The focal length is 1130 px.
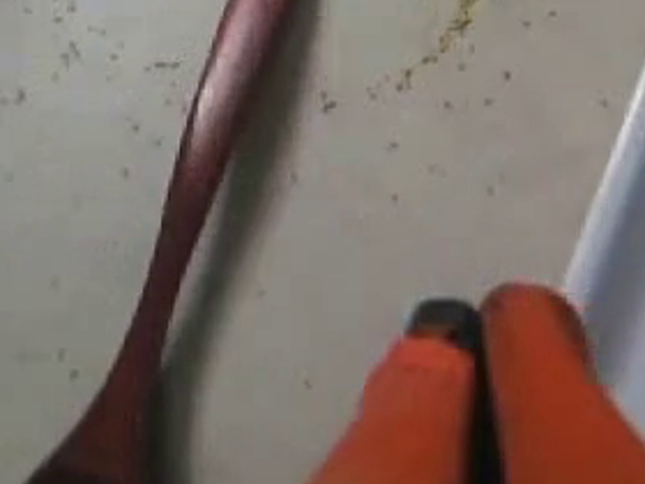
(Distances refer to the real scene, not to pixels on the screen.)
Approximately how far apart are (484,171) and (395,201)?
2.2 centimetres

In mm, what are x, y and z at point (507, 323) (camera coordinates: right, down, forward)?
(18, 8, 110)

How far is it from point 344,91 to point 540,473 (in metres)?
0.185

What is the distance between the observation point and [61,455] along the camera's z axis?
0.887ft

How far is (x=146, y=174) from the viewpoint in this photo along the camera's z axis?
27.9cm

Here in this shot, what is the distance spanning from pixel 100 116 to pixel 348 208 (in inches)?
2.65

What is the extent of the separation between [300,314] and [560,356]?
0.165 metres

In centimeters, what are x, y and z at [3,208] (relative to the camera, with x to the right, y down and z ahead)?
(-7.7, -0.9, 29.2)

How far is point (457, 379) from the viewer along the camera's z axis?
3.92 inches

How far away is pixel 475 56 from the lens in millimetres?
251

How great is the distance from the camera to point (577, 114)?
0.798 ft

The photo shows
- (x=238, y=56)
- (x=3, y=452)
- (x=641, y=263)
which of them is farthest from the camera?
(x=3, y=452)

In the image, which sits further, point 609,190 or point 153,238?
point 153,238

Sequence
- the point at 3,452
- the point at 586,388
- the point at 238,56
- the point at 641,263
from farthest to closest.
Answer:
the point at 3,452 > the point at 238,56 > the point at 641,263 > the point at 586,388

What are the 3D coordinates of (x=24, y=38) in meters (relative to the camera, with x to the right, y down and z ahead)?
(-0.074, -0.051, 0.291)

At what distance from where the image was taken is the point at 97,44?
0.931 feet

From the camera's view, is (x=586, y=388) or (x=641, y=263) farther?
(x=641, y=263)

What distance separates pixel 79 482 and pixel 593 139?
0.440 feet

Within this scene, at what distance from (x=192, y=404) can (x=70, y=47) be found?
0.091 metres

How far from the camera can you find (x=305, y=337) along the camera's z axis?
10.41 inches

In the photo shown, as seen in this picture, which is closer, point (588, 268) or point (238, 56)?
point (588, 268)

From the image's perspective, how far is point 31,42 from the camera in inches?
11.42

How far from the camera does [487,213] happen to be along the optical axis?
250 millimetres
